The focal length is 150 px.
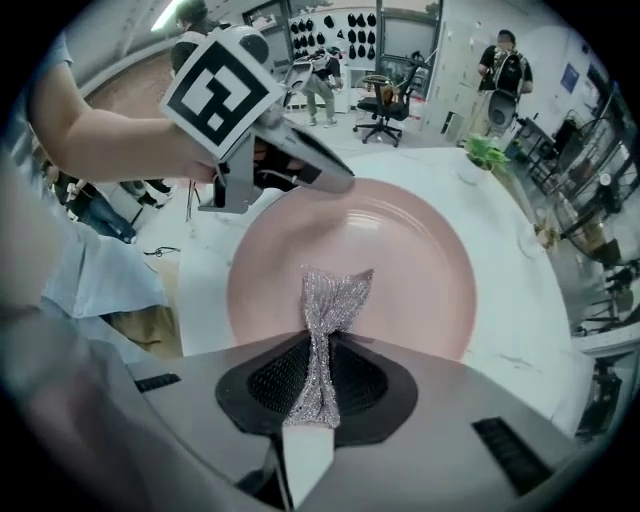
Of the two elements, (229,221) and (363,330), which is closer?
(363,330)

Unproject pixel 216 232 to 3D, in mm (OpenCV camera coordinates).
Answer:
(-158, -38, 197)

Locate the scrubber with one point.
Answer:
(335,295)

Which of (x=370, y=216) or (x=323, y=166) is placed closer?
(x=323, y=166)

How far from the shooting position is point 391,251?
16.7cm

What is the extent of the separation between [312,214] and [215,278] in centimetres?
15.0

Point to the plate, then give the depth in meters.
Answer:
[400,240], 0.170 meters

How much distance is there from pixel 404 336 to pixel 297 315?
0.111 metres

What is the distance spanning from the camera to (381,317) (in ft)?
0.459

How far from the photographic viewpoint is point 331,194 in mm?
185

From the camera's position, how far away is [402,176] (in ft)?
0.728

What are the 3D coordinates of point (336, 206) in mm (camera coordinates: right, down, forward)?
(20, -69, 194)

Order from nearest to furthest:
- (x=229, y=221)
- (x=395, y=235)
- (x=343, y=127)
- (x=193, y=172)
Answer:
(x=193, y=172) → (x=395, y=235) → (x=229, y=221) → (x=343, y=127)

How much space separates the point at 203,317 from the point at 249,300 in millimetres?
79

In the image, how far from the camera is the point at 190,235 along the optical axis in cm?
20.2

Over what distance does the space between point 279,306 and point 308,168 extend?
0.140m

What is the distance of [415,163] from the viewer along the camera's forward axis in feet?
0.773

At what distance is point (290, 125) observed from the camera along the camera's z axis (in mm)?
127

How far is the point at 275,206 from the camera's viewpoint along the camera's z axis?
0.550 ft
